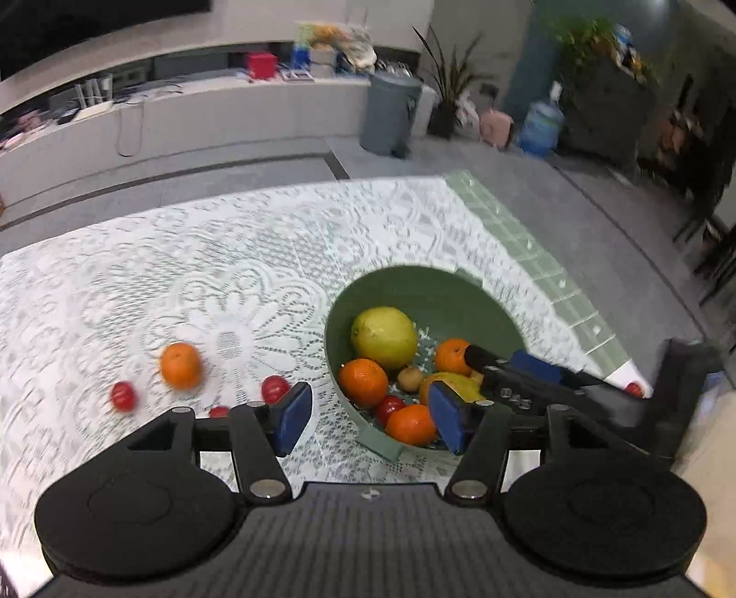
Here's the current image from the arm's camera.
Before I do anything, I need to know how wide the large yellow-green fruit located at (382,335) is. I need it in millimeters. To grasp the large yellow-green fruit located at (382,335), the gripper must open about 69 mm.
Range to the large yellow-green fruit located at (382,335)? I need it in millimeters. Seen from the camera, the large yellow-green fruit located at (382,335) lies at a depth of 324 mm.
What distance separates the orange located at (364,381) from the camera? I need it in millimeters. The depth of the orange located at (364,381) is 304 mm.
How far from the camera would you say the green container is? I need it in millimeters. In camera coordinates, the green container has a depth of 380 mm.
